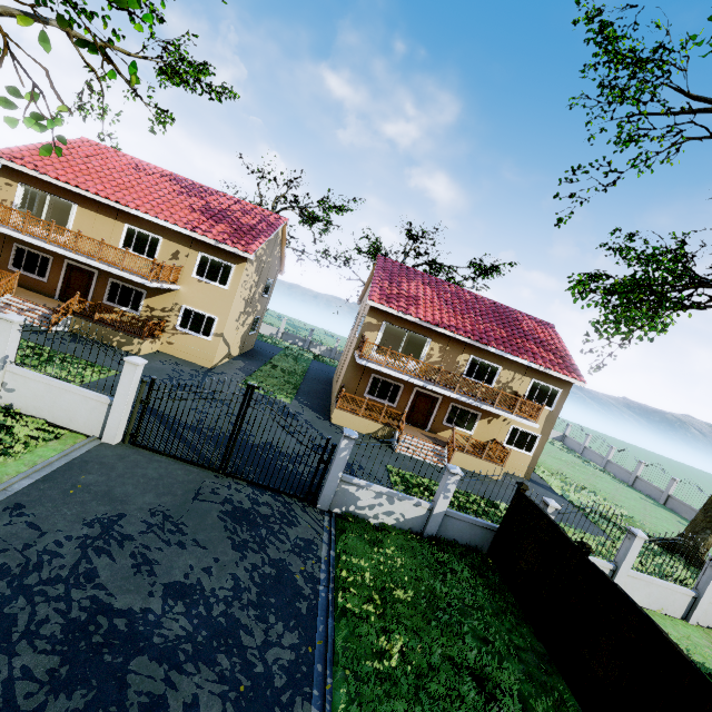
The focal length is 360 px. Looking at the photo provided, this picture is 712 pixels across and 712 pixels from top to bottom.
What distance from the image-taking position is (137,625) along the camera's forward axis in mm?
5629

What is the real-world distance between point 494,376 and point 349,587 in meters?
15.9

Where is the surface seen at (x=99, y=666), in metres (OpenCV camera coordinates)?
(-3.56, 4.31, 4.94)

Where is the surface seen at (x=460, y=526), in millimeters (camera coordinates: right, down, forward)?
(3235, 5310, 11070)

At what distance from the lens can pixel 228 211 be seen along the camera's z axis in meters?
21.3

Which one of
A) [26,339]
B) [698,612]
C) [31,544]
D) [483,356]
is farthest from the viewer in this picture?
[483,356]

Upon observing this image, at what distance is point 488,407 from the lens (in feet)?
59.2

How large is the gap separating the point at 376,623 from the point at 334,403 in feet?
43.4

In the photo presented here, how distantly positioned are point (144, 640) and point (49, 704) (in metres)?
1.20

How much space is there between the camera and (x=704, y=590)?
11703 mm

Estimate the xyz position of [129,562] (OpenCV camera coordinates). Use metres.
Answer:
(-4.22, 3.85, 6.64)

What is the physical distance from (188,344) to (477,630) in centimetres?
1822

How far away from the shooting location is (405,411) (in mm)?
18906

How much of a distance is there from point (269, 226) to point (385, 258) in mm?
7845

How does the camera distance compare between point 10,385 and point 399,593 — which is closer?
point 399,593

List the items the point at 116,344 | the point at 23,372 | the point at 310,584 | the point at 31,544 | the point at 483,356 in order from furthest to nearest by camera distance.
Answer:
the point at 483,356 > the point at 116,344 > the point at 23,372 > the point at 310,584 > the point at 31,544

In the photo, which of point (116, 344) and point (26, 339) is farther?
point (116, 344)

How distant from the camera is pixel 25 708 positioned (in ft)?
14.0

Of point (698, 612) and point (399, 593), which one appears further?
point (698, 612)

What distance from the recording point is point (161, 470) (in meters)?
9.64

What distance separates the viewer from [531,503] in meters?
10.2

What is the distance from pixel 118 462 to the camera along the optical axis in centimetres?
930

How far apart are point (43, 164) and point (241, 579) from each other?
2285 cm
